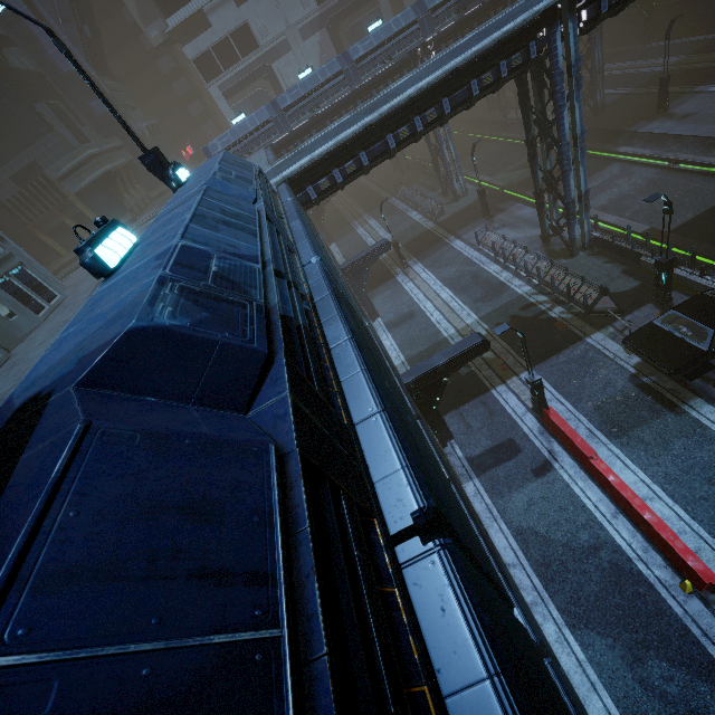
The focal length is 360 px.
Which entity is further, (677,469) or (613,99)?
(613,99)

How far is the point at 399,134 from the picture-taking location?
1530 centimetres

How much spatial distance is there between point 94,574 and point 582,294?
21633mm

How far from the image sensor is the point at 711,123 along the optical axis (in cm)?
2373

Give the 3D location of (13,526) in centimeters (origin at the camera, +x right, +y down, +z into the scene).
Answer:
(-124, 61, 129)

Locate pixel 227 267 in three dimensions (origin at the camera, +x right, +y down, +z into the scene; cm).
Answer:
(-140, -97, 384)

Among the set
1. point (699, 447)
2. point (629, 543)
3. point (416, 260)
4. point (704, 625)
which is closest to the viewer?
point (704, 625)

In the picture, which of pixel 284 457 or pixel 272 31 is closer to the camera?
pixel 284 457

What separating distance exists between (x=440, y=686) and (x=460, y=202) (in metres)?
35.7

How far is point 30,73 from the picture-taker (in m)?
31.8

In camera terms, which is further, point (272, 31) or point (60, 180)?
point (272, 31)

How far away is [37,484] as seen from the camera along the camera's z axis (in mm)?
1434

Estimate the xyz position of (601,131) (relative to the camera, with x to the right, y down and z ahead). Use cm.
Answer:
(2050, -1899, 3002)

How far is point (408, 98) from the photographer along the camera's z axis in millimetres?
14047

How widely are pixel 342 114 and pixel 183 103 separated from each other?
145 ft

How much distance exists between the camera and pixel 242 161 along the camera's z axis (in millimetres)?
10875

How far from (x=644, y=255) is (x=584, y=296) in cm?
415

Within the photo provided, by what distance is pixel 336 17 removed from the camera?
1681 inches

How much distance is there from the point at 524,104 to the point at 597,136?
1798cm

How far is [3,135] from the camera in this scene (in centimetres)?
2934

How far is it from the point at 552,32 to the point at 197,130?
58.8m

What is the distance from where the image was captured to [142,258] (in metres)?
4.10

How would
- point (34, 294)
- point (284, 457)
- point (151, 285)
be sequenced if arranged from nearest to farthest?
point (284, 457), point (151, 285), point (34, 294)
